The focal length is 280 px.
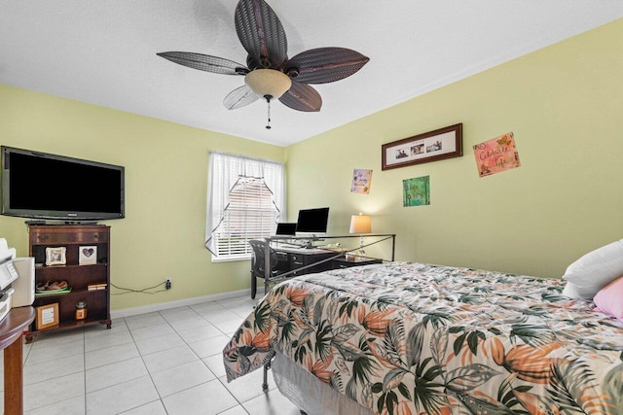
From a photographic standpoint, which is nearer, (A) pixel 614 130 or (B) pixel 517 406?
(B) pixel 517 406

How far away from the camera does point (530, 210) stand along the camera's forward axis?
7.02 ft

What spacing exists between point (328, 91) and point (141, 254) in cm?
279

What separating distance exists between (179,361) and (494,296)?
7.25 feet

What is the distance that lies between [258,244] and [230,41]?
2229 millimetres

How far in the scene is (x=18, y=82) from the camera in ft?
8.46

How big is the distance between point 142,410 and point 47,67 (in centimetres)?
274

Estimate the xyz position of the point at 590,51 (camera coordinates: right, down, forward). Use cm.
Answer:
(189, -106, 191)

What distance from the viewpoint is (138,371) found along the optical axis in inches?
79.3

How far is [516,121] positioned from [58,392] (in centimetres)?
371

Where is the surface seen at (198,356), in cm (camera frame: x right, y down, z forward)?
(-91, 120, 226)

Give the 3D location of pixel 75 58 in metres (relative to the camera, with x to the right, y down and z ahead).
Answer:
(-1.87, -1.18, 2.23)

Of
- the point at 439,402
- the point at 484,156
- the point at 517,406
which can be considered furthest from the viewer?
the point at 484,156

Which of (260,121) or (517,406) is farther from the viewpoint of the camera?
(260,121)

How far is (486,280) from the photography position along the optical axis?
1717 mm

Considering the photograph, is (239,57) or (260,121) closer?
(239,57)

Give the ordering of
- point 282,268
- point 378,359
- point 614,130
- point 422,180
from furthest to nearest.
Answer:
point 282,268, point 422,180, point 614,130, point 378,359

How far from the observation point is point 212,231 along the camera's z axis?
151 inches

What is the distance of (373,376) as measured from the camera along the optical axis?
108 centimetres

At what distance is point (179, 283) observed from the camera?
356cm

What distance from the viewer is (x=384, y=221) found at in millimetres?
3180

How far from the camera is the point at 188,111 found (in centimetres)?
322

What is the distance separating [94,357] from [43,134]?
7.23 feet
